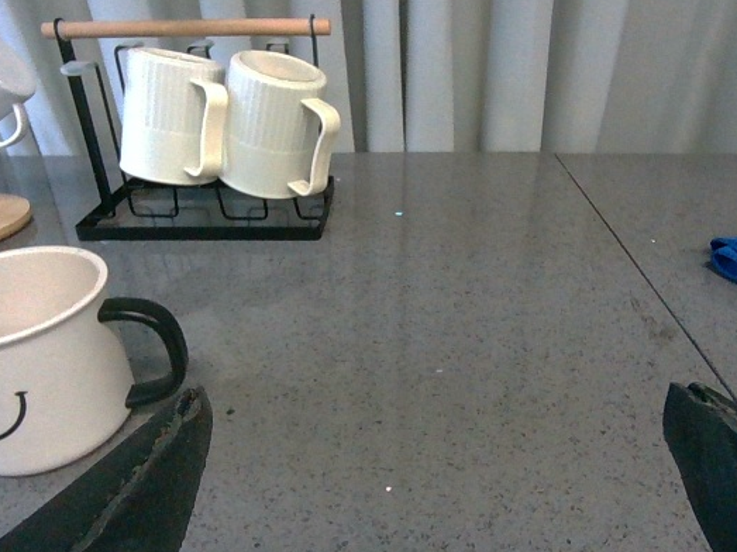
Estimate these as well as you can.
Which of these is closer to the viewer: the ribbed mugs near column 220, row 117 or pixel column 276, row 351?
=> pixel column 276, row 351
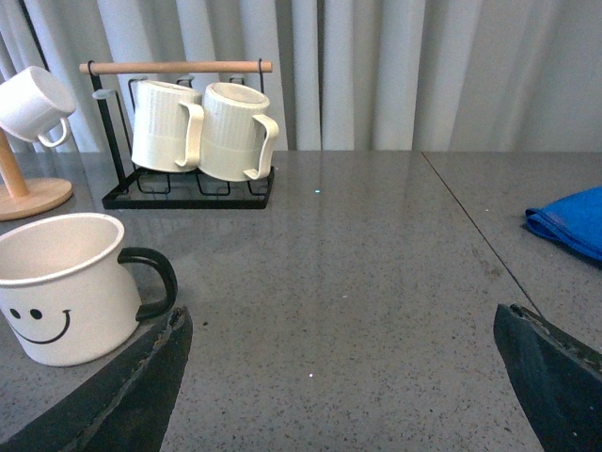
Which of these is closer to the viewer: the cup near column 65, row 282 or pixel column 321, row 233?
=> the cup near column 65, row 282
